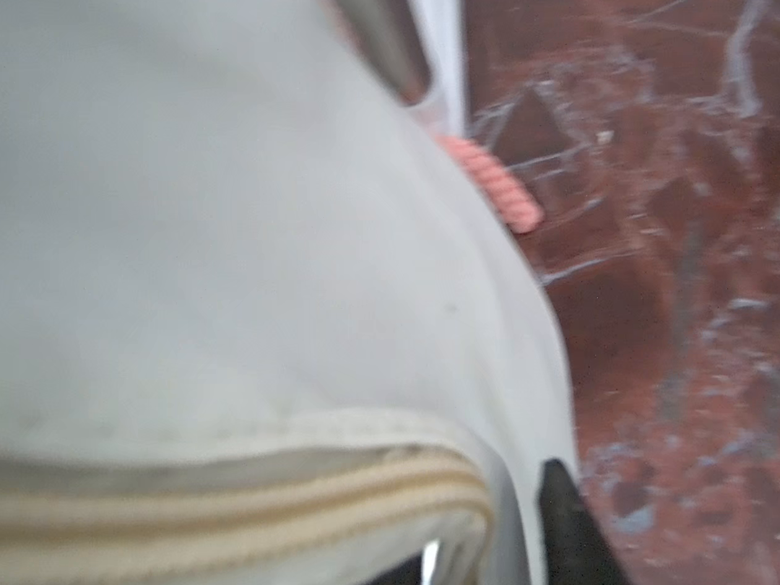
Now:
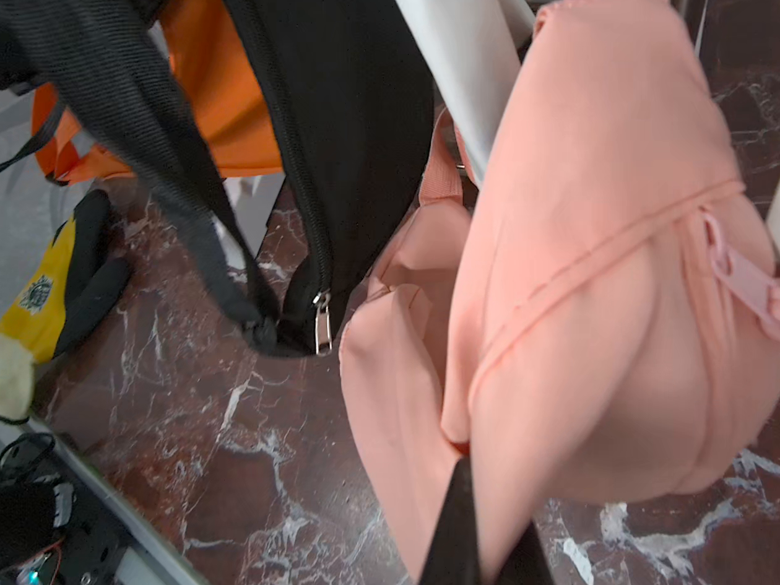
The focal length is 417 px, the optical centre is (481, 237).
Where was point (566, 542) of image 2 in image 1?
out of view
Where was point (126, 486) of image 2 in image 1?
out of view
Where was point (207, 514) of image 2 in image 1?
out of view
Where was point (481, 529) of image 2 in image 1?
moved
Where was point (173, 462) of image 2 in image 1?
out of view
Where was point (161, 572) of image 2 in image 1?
out of view
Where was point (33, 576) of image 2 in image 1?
out of view
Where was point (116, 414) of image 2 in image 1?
out of view
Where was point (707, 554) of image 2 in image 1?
out of view
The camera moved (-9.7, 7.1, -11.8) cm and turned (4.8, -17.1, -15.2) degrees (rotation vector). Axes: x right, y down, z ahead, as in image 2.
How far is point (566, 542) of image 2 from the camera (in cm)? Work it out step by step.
In image 1: out of view, so can't triangulate
Depth by eye ≈ 27.0 cm
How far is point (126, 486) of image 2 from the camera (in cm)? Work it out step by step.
In image 1: out of view, so can't triangulate
Depth by eye ≈ 39.4 cm
